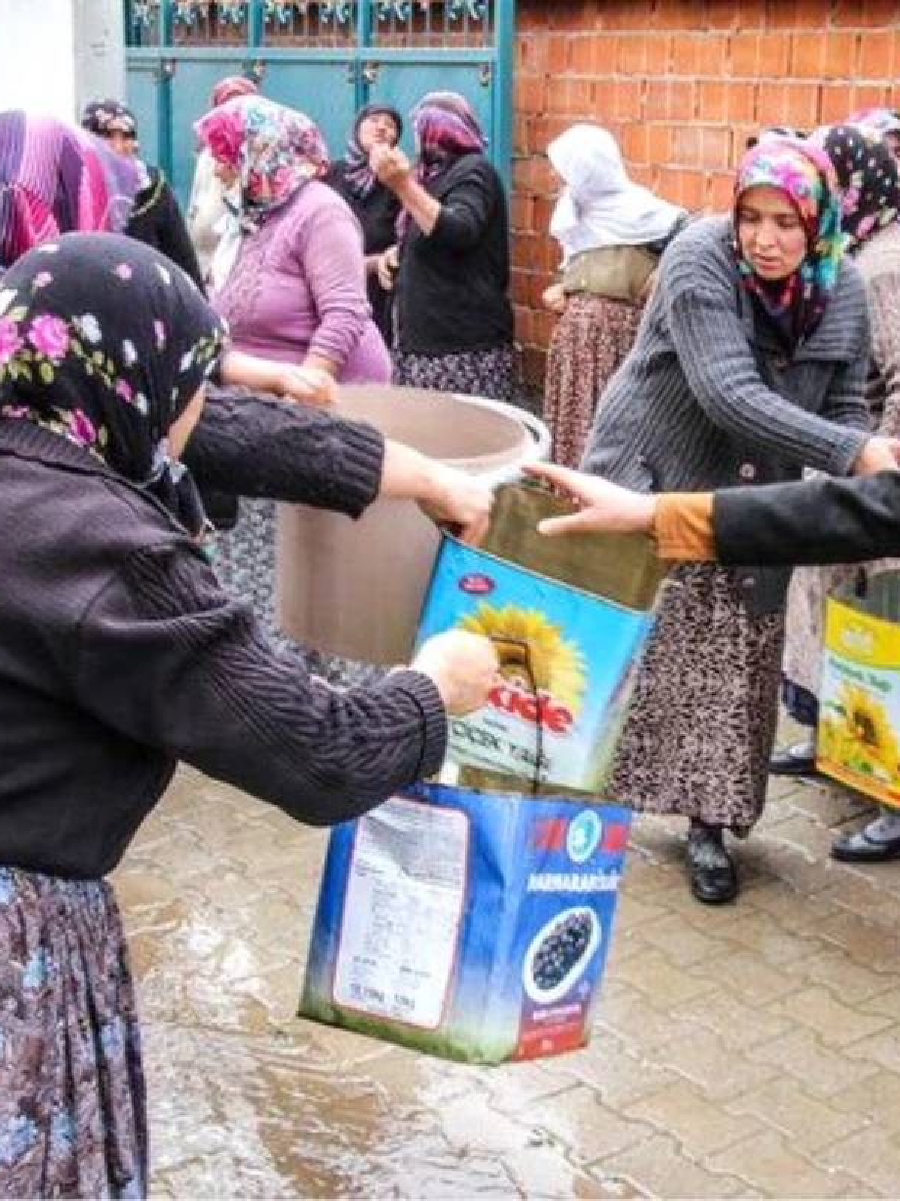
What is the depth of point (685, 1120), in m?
3.557
